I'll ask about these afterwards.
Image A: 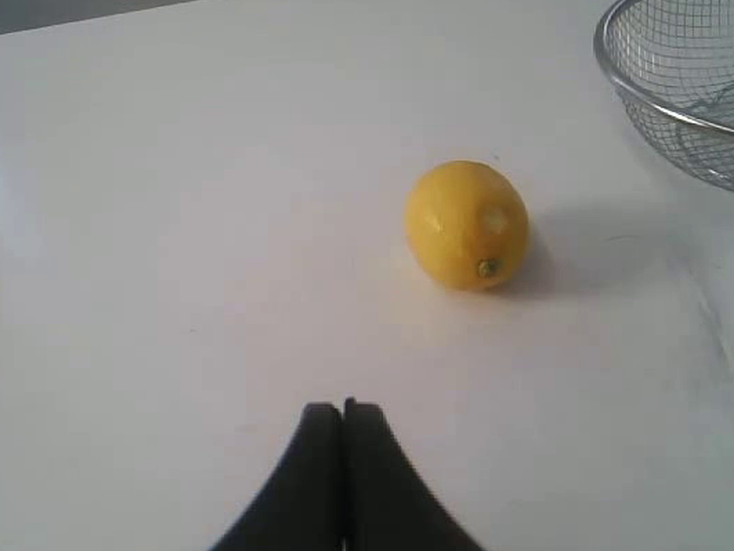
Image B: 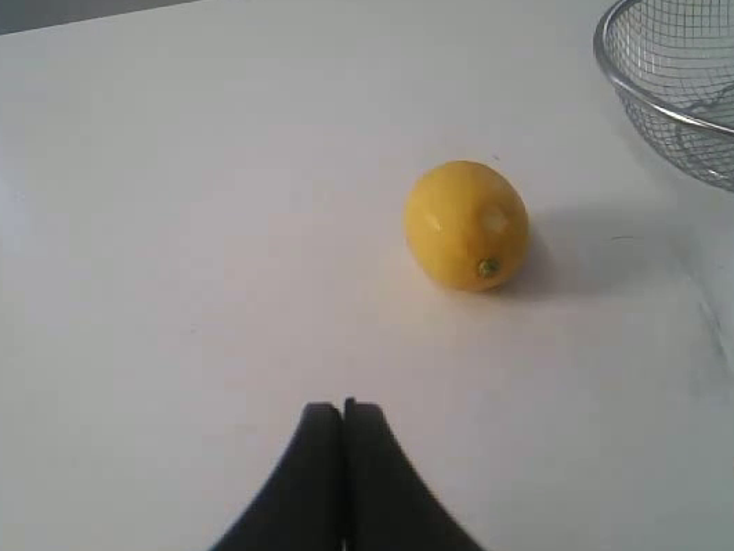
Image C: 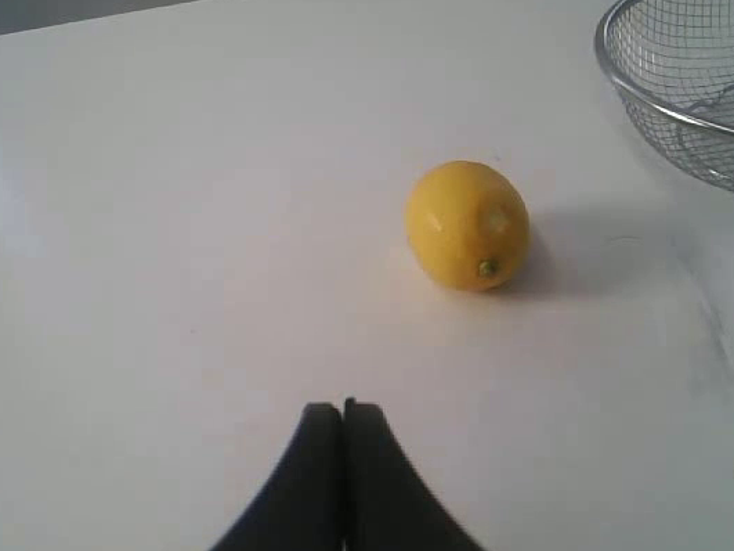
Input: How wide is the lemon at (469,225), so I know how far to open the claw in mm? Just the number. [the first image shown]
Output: 54
